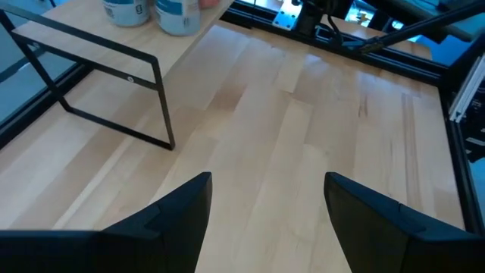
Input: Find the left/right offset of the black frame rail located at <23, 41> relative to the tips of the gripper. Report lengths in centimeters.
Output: left 28.5 centimeters
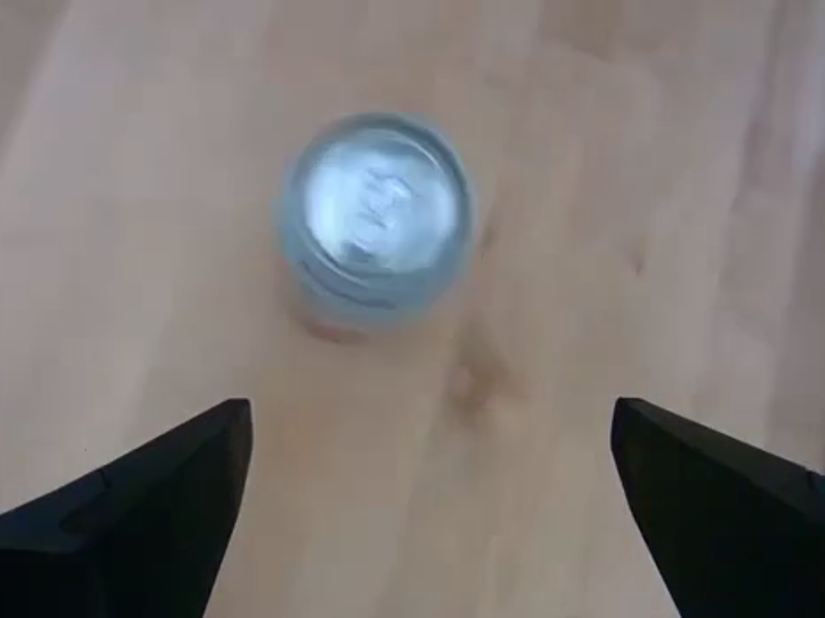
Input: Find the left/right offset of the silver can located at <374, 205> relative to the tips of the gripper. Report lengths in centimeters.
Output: left 1.0 centimeters
